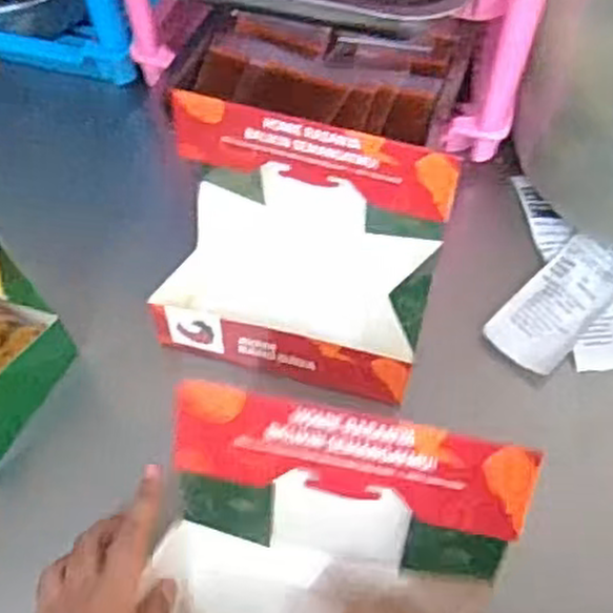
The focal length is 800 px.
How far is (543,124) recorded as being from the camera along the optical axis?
56.5 cm

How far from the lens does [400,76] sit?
0.593 meters

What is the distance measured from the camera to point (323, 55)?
0.609 meters

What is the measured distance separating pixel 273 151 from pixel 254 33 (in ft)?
0.586

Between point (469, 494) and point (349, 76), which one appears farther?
point (349, 76)

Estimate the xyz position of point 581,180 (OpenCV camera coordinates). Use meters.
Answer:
(0.188, -0.086, 0.545)

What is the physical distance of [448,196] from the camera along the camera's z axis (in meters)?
0.461

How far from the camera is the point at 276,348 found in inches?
20.91

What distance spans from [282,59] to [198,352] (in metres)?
0.232

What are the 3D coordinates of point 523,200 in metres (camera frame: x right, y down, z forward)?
(0.166, -0.082, 0.611)

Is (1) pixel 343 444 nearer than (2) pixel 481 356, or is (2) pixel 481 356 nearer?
(1) pixel 343 444

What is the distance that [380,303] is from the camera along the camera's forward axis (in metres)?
0.552

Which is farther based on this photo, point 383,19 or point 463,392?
point 463,392

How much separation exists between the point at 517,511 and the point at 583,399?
0.635 feet

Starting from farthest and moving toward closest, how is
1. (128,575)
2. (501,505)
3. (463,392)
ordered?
1. (463,392)
2. (128,575)
3. (501,505)

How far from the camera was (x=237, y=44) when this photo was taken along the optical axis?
0.601 meters

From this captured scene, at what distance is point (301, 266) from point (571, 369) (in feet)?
0.654

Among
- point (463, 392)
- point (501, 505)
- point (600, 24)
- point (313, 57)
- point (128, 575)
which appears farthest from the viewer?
point (313, 57)

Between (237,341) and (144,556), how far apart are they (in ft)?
0.503

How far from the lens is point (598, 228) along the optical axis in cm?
56.0

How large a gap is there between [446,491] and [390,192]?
0.180 metres

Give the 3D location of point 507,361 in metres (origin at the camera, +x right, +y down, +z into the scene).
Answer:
(0.138, 0.037, 0.554)

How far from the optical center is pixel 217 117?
1.552ft
